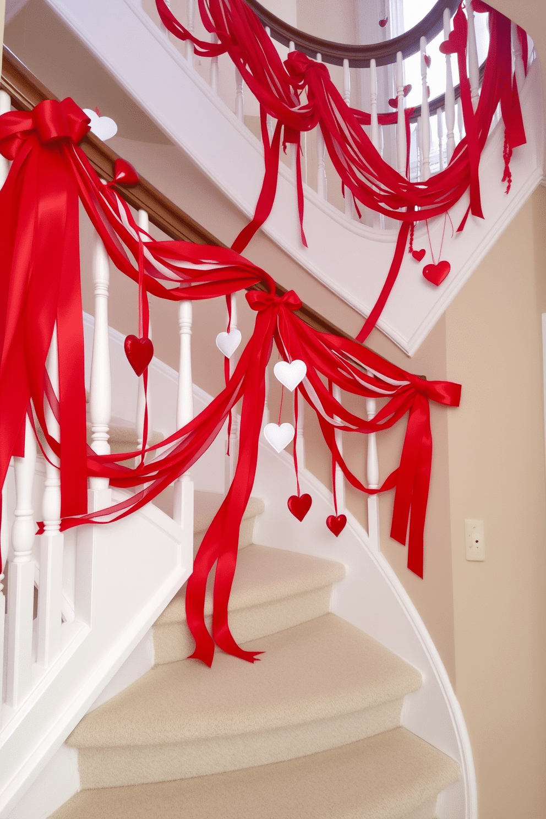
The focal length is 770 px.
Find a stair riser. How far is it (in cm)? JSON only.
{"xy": [230, 751], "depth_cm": 178.4}
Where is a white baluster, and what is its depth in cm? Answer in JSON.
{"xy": [52, 535], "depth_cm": 160.3}
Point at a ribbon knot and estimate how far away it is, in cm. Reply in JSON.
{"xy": [60, 121], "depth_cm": 153.9}
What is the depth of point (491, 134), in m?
2.257
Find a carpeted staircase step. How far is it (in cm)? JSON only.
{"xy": [246, 708], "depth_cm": 176.7}
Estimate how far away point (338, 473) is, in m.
2.388
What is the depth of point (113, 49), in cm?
249.5
